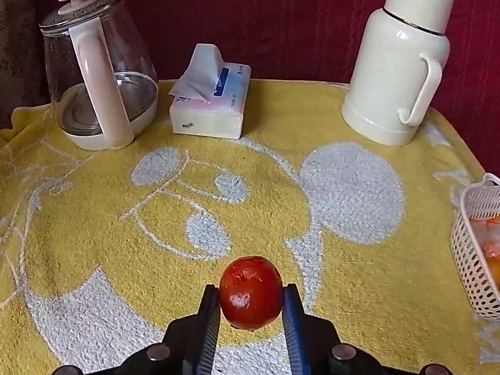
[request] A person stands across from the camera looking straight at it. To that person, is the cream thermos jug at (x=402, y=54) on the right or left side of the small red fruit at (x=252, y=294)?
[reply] Left
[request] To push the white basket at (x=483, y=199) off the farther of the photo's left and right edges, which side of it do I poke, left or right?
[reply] Right
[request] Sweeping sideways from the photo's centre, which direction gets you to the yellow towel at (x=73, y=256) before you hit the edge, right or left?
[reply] Left
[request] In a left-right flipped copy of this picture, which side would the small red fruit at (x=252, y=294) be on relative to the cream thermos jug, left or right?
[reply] Right
